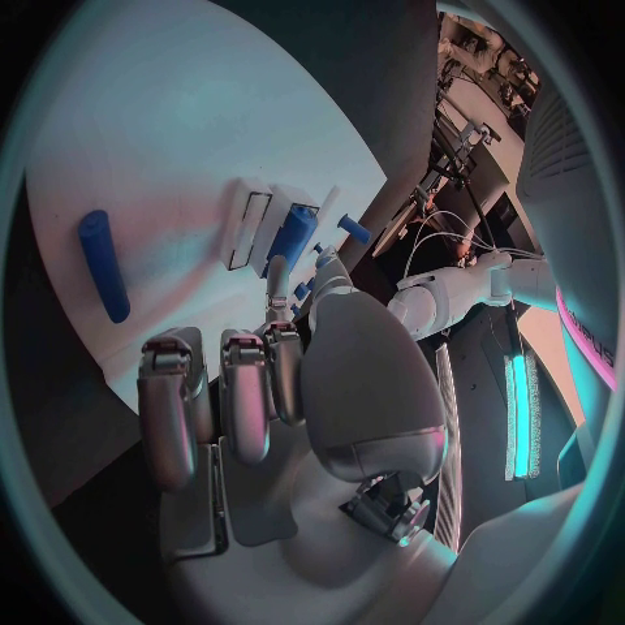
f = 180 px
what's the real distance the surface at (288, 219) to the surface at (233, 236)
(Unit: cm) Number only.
4.0
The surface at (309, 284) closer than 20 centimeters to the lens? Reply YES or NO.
NO
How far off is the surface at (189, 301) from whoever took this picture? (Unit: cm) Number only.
12.8
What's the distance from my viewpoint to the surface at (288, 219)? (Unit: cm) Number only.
12.1
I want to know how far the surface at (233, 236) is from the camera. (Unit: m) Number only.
0.108
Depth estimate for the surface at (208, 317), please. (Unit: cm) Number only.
16.7
